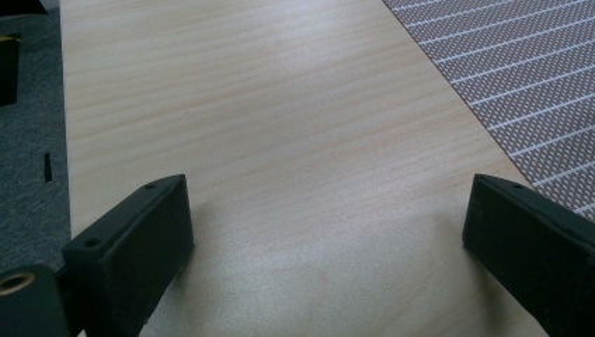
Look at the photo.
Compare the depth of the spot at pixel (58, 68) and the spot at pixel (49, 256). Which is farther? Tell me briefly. The spot at pixel (58, 68) is further away.
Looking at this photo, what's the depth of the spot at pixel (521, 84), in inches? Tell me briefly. Roughly 5.2 in.
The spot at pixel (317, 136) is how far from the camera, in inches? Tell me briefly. It's roughly 4.6 in from the lens.
